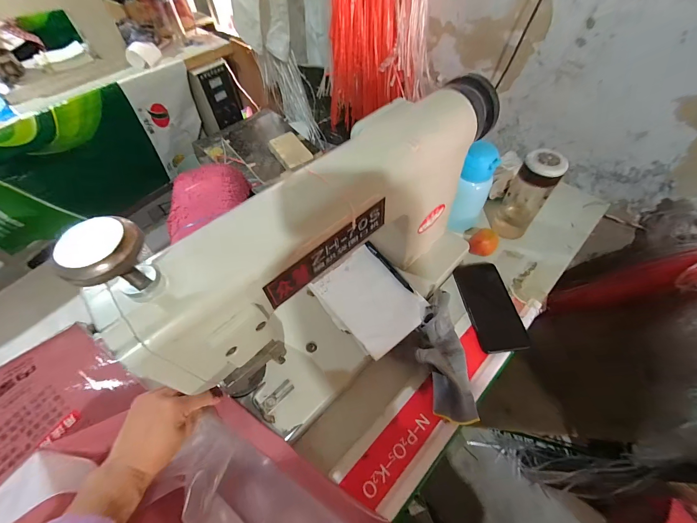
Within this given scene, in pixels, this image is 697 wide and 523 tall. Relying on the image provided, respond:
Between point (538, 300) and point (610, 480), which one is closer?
point (538, 300)

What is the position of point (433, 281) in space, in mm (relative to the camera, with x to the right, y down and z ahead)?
(145, 35, 504)

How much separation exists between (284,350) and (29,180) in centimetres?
133.4

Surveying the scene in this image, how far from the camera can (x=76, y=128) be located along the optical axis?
1.068 metres

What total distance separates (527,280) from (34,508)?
0.722m

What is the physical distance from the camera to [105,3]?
1.110 metres

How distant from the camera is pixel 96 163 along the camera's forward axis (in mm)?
1225

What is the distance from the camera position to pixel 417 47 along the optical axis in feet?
2.504

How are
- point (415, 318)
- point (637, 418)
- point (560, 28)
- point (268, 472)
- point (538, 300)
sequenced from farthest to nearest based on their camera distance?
point (637, 418) > point (560, 28) > point (538, 300) > point (415, 318) > point (268, 472)

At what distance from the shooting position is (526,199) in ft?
1.883

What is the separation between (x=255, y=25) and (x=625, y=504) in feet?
5.855

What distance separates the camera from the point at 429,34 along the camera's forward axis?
0.792 meters

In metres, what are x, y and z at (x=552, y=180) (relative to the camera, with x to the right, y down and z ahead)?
(0.339, -0.135, 0.490)

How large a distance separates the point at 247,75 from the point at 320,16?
0.817 meters

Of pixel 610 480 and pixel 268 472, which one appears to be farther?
pixel 610 480

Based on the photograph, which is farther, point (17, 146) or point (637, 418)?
point (17, 146)

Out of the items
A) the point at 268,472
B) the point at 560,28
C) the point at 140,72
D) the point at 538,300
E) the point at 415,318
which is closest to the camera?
the point at 268,472

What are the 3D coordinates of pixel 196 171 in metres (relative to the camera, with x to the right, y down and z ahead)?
(-0.535, -0.316, 1.040)

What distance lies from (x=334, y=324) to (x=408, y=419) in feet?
0.578

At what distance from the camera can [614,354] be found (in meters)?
0.745

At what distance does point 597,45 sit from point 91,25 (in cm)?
160.4

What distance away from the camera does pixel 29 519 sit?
28.5 centimetres

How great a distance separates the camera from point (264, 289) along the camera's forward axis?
27.5 cm
